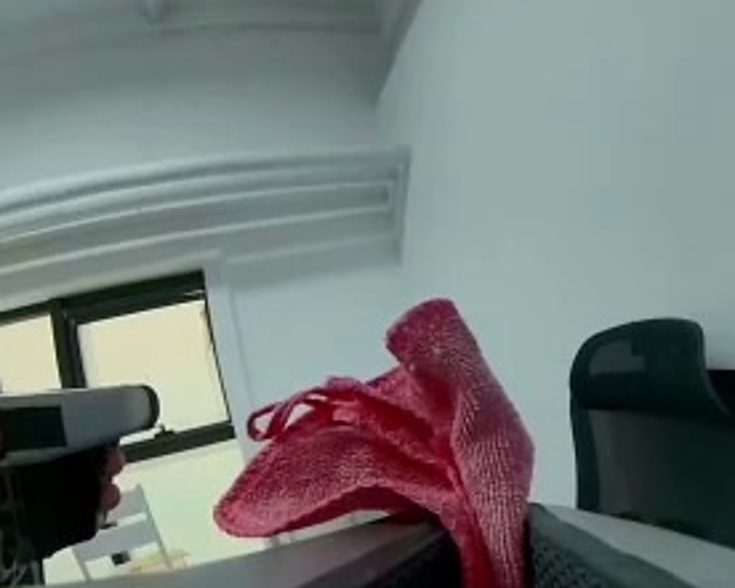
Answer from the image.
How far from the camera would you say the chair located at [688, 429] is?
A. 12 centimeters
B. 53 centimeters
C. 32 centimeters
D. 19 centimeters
B
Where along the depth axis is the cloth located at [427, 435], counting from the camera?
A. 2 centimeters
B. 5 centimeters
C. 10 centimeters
C
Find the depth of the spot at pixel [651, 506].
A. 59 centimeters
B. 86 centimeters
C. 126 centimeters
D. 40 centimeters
A
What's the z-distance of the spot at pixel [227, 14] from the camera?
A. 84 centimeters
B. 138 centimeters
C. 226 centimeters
C
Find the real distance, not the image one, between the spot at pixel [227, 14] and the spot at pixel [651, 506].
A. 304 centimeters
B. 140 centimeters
A
